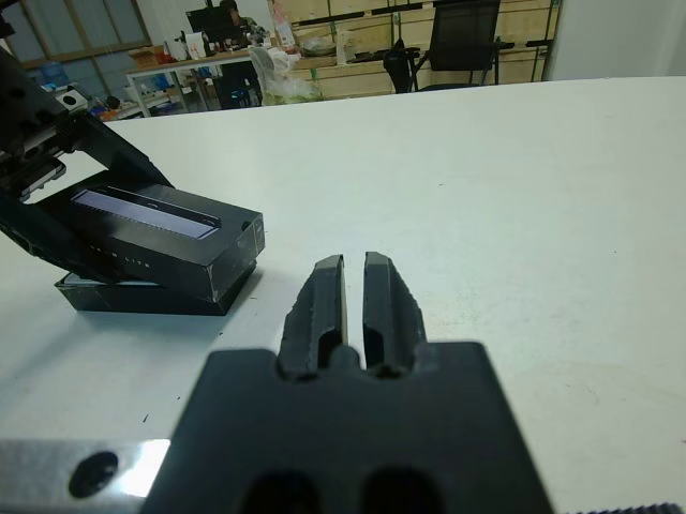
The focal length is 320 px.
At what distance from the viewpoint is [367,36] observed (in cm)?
231.3

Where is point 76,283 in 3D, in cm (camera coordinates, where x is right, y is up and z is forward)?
(-15.8, -0.5, 17.9)

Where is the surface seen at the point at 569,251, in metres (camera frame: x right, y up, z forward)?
(0.126, 0.014, 0.185)

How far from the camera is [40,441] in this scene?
0.419ft

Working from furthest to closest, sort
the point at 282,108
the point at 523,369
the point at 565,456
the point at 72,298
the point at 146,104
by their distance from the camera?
the point at 146,104 > the point at 282,108 > the point at 72,298 > the point at 523,369 > the point at 565,456

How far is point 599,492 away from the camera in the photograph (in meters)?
0.095

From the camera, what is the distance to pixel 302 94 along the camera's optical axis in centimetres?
229.1

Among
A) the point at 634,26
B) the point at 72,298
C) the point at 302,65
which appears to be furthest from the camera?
the point at 302,65

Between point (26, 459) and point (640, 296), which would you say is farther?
point (640, 296)

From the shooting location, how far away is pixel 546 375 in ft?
0.416

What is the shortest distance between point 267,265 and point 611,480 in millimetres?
192

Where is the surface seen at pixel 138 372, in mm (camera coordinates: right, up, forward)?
(-103, -46, 151)

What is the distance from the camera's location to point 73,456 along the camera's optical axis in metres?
0.121

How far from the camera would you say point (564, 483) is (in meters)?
0.098

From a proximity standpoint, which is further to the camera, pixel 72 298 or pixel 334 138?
pixel 334 138

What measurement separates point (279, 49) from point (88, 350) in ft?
9.540

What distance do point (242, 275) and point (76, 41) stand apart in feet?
16.837

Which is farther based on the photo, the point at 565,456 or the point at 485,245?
the point at 485,245

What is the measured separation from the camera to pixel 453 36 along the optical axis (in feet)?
6.456

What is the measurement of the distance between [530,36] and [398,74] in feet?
3.165

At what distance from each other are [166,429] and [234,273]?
78mm

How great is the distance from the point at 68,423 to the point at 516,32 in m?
2.846

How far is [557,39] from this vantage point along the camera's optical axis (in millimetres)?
1972
